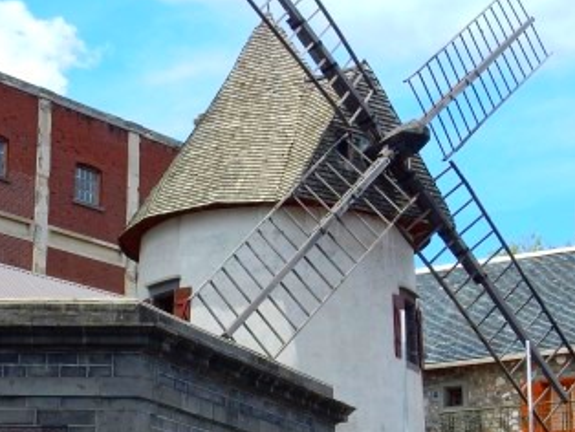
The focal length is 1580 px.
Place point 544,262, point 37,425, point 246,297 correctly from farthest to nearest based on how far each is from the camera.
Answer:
point 544,262, point 246,297, point 37,425

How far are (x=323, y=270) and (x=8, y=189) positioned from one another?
56.0 feet

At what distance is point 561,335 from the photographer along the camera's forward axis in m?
34.0

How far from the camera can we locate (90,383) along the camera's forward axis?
15364 mm

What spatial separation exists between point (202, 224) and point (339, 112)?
3218 mm

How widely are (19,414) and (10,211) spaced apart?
90.9ft

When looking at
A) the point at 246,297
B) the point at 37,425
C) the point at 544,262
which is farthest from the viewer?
the point at 544,262

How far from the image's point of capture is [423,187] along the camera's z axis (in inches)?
1161

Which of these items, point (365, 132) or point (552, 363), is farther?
point (552, 363)

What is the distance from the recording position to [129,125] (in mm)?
46889

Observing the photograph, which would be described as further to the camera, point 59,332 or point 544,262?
point 544,262

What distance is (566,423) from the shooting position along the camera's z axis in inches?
1344

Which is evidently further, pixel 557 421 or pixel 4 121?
pixel 4 121

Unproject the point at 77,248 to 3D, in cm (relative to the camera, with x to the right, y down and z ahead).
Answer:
(-596, 91, 4469)

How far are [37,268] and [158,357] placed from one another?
1093 inches

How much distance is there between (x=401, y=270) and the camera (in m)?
29.4

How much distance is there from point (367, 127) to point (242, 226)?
306cm

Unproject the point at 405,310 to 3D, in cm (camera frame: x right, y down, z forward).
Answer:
(220, 176, 2949)

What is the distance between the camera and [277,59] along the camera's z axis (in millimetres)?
30276

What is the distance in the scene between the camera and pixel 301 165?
2783 centimetres

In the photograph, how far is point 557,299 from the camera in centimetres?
3880

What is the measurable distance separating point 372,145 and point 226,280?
12.9ft

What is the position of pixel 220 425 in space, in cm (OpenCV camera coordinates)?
(-72, 227, 1706)
